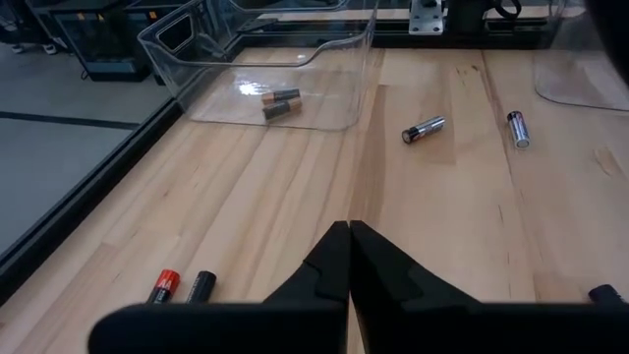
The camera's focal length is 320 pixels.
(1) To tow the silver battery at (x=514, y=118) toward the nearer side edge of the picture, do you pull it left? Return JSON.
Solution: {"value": "no"}
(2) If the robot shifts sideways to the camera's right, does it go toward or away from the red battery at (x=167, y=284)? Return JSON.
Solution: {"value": "away from"}
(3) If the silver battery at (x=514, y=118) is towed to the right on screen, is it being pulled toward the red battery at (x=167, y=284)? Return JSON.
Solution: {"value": "no"}
